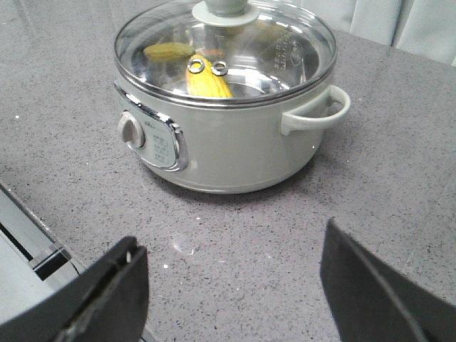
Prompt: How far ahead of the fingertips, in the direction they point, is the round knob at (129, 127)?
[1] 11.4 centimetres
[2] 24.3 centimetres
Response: [2]

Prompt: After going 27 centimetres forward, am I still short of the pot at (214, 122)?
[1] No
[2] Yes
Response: [1]

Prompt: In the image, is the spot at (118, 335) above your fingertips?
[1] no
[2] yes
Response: [1]

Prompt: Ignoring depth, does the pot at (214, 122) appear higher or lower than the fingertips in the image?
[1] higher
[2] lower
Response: [1]

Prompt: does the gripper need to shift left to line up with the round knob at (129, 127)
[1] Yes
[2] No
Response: [1]

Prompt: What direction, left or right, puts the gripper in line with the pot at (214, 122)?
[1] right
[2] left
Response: [2]

